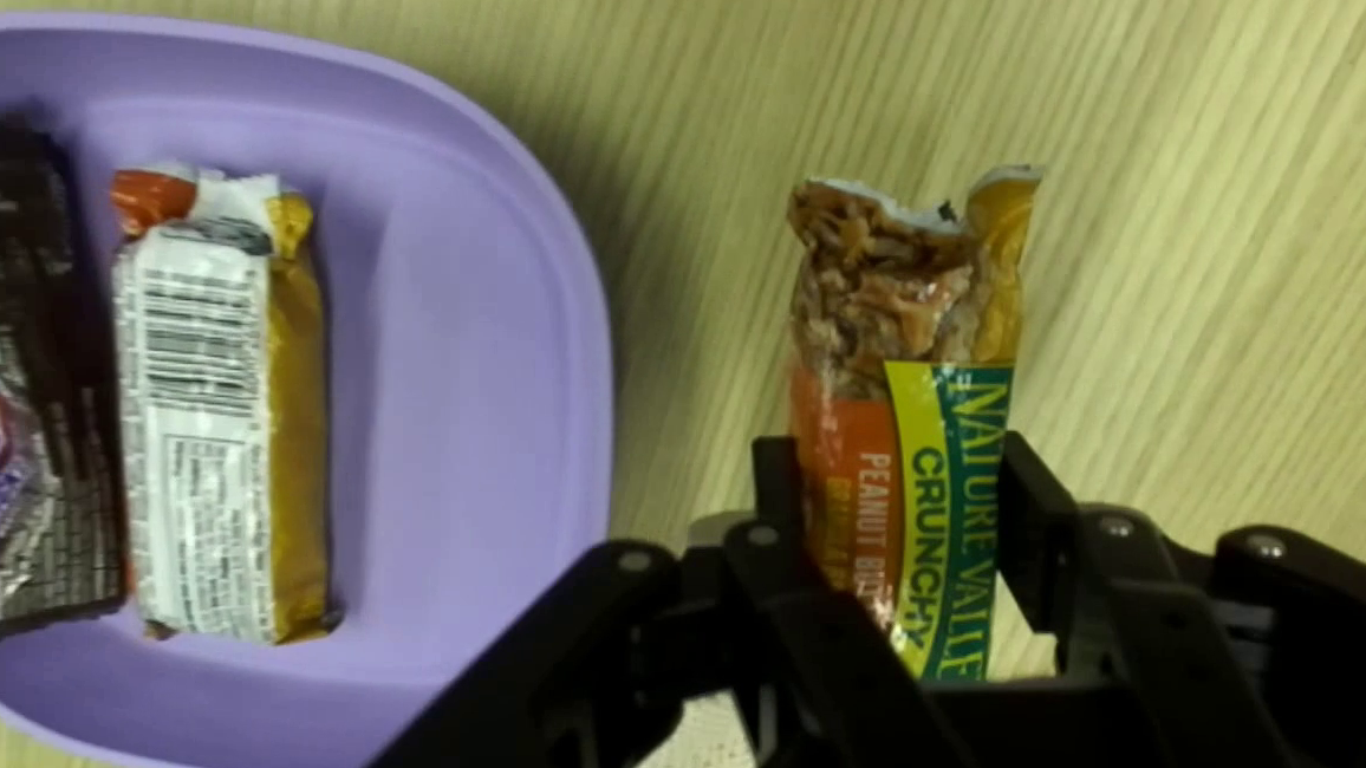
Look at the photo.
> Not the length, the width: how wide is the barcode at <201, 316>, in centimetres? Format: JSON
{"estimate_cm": 2.6}
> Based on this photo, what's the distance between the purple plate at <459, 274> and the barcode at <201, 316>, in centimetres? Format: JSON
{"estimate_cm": 5.6}
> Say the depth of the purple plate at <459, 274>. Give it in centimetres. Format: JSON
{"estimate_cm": 21.5}
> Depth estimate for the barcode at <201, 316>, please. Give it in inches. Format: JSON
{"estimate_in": 7.5}
